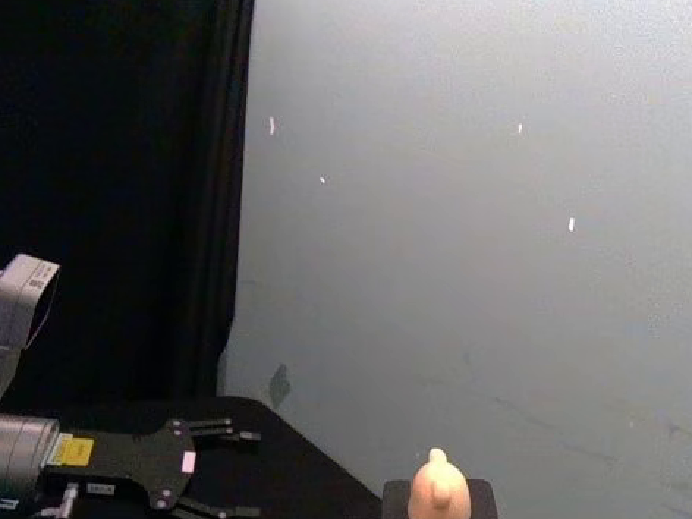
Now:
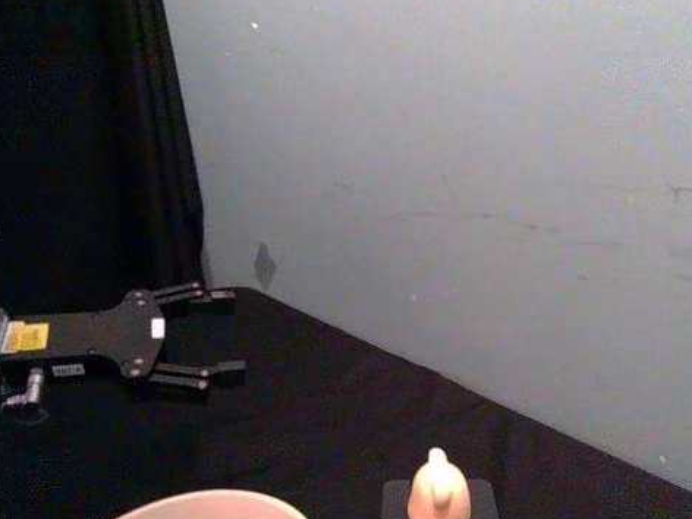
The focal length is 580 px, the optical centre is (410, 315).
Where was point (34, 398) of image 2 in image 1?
[66, 513]
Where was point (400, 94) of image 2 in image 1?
[441, 275]
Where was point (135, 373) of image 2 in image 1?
[161, 505]
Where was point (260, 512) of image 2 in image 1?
out of view
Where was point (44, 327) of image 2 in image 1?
[89, 444]
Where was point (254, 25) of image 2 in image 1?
[322, 180]
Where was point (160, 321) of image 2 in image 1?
[192, 455]
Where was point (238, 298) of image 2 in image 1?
[248, 411]
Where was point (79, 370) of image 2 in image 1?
[110, 490]
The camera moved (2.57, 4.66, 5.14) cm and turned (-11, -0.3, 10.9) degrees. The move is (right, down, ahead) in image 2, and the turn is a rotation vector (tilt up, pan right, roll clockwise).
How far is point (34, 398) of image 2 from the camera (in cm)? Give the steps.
Match in image 1: (66, 513)
Lens distortion: small
With the camera's turn undone = (66, 513) rotated by (11, 0.3, -10.9) degrees = (119, 452)
Shift in x = 119 - 34 = 85 px
Pixels from centre = 119 - 410 = -291 px
Depth = (focal length × move right - pixels from centre × move ahead) / shift = (580 × 2.57 - (-291) × 5.14) / 85 = (1490.6 - (-1495.74)) / 85 = 2986.34 / 85 = 35.1 cm
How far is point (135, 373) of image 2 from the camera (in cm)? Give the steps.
Match in image 1: (161, 505)
Lens distortion: small
With the camera's turn undone = (161, 505) rotated by (11, 0.3, -10.9) degrees = (205, 428)
Shift in x = 205 - 135 = 70 px
Pixels from centre = 205 - 410 = -205 px
Depth = (focal length × move right - pixels from centre × move ahead) / shift = (580 × 2.57 - (-205) × 5.14) / 70 = (1490.6 - (-1053.7)) / 70 = 2544.3 / 70 = 36.3 cm
